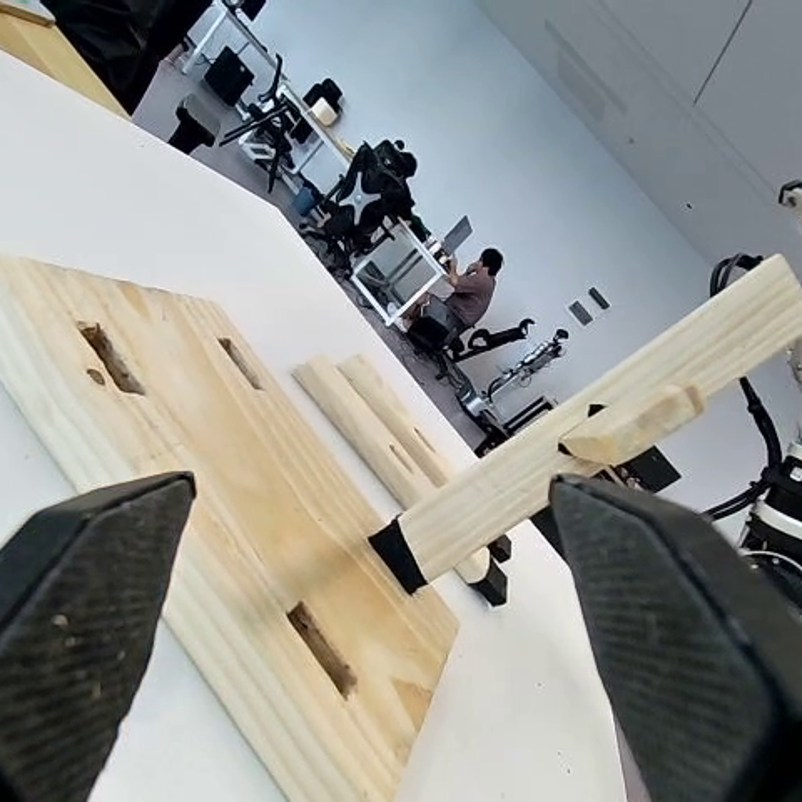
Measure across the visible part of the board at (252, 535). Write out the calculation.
True size ≈ 24.3 cm
Endpoints: (71, 271), (407, 761)
Size in pixels = √((407 − 71)² + (761 − 271)²) = 594 px
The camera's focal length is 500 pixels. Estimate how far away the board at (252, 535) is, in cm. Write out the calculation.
Distance = focal length × true size ÷ size in pixels = 500 × 24.3 ÷ 594 = 20.5 cm
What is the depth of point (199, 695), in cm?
16.8
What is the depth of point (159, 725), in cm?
15.3
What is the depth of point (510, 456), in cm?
25.9
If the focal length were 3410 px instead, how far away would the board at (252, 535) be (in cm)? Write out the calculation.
Distance = focal length × true size ÷ size in pixels = 3410 × 24.3 ÷ 594 = 139.5 cm
